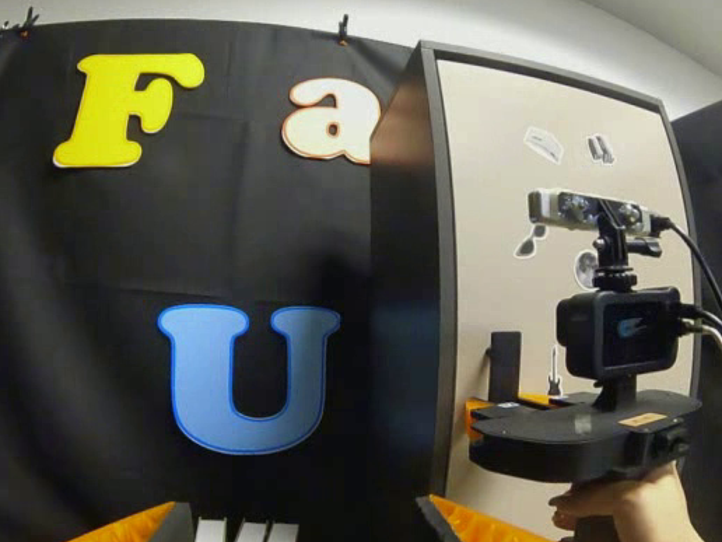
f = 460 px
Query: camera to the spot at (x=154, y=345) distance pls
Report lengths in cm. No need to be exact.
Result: 74 cm
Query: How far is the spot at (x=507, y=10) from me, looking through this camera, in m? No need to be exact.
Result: 1.34 m
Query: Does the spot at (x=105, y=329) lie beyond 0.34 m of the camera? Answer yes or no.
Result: yes
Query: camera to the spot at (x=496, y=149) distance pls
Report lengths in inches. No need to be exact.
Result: 19 in
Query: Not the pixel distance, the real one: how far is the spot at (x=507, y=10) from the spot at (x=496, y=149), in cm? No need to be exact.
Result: 134 cm
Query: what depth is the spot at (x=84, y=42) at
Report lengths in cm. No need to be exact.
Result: 76 cm
